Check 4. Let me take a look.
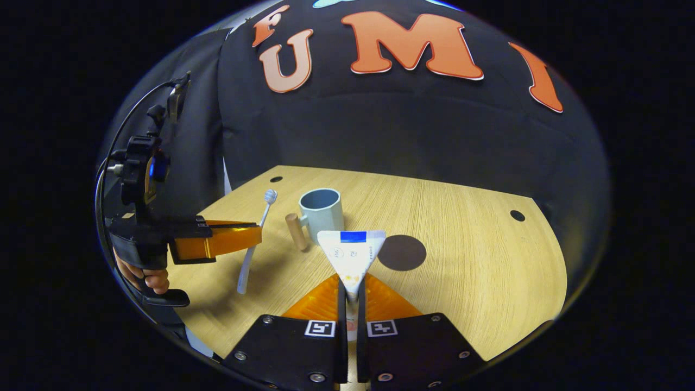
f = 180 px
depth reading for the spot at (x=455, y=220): 34 cm
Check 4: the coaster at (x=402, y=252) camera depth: 31 cm
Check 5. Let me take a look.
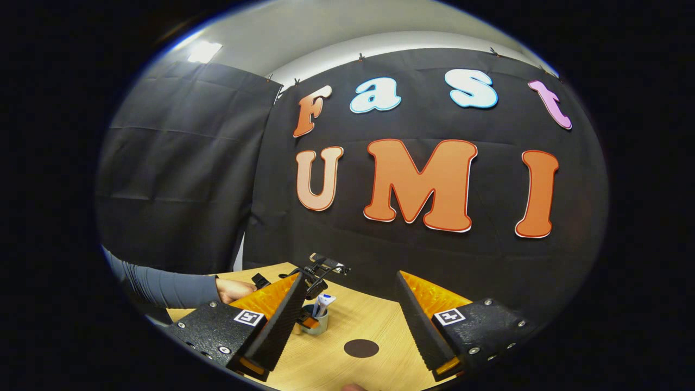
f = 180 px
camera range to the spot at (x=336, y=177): 62 cm
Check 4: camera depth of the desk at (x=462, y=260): 26 cm
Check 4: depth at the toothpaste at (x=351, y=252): 13 cm
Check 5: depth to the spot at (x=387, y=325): 40 cm
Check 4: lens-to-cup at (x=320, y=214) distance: 29 cm
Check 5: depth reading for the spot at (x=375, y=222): 53 cm
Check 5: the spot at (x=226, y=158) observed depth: 71 cm
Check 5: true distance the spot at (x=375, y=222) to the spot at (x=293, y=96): 96 cm
